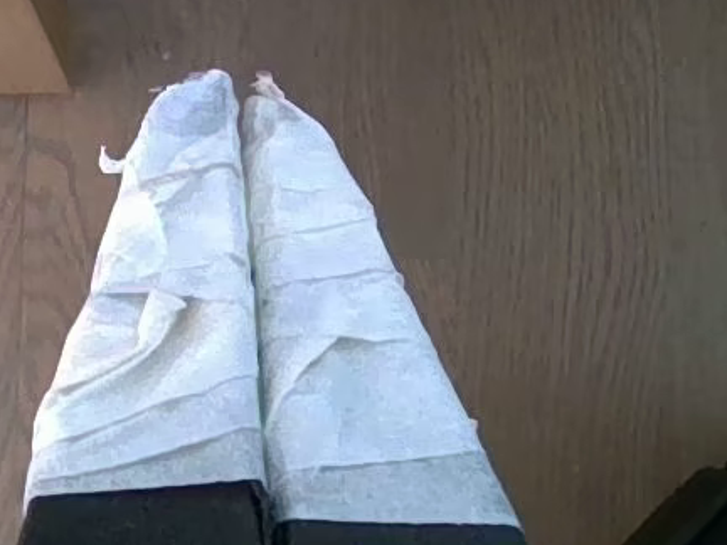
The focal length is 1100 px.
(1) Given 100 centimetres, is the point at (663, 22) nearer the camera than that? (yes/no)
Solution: yes
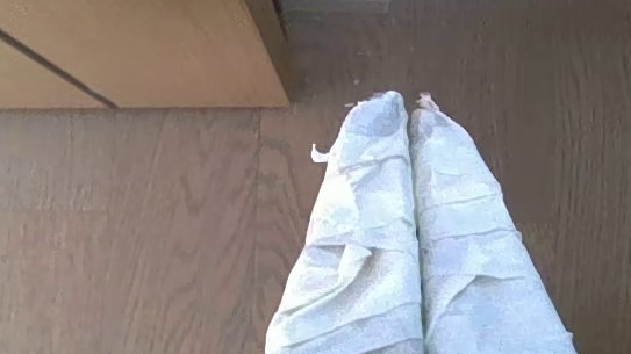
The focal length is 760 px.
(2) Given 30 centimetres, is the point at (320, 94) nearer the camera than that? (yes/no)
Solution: no
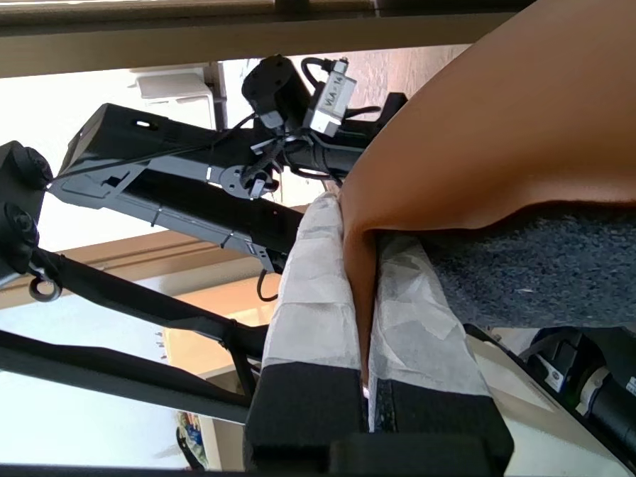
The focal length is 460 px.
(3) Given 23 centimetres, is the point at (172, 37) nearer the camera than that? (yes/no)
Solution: no
